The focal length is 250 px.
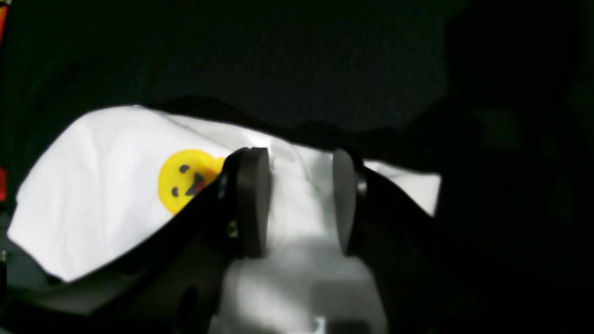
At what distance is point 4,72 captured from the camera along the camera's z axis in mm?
299
